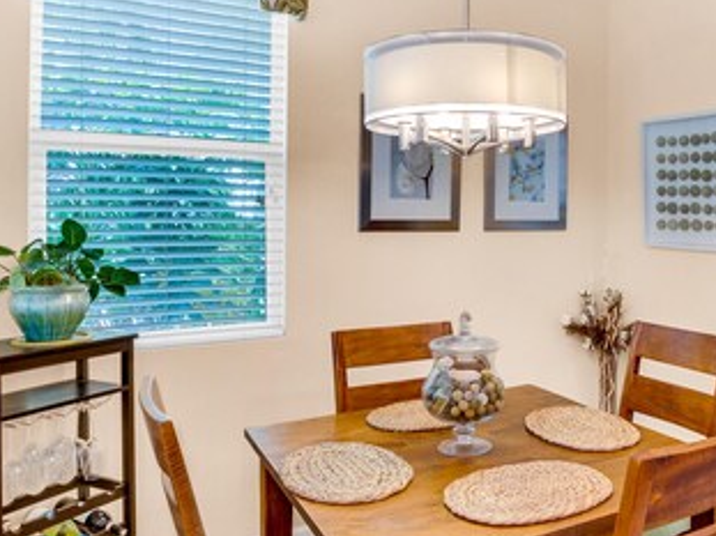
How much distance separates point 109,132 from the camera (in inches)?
107

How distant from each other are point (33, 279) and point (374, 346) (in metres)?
1.01

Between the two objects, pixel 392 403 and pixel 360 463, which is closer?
pixel 360 463

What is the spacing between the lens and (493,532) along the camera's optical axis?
1396 millimetres

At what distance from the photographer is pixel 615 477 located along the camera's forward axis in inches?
63.8

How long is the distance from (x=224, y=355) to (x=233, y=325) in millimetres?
121

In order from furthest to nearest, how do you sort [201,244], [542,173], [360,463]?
[542,173]
[201,244]
[360,463]

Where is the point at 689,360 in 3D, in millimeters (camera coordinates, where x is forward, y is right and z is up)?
(2027, 1003, -284)

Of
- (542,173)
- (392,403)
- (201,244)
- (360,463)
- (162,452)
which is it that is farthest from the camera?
(542,173)

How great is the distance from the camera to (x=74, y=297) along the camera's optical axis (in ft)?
7.64

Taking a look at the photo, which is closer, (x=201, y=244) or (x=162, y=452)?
(x=162, y=452)

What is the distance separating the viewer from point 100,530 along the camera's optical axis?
2.54 meters

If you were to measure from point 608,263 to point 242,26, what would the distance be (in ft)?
7.02

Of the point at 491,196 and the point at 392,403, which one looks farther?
the point at 491,196

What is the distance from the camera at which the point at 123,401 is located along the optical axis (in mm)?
2508

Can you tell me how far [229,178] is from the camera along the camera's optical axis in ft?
9.45

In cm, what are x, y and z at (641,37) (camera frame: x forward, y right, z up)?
(336, 144, 118)

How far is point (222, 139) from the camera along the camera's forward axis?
2.84m

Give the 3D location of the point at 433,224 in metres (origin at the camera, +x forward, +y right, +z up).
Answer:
(3.21, 0.35, 0.20)

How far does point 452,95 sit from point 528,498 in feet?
2.95

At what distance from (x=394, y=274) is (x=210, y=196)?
2.71ft

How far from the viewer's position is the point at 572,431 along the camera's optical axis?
6.32 feet

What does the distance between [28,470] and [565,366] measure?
2.33m
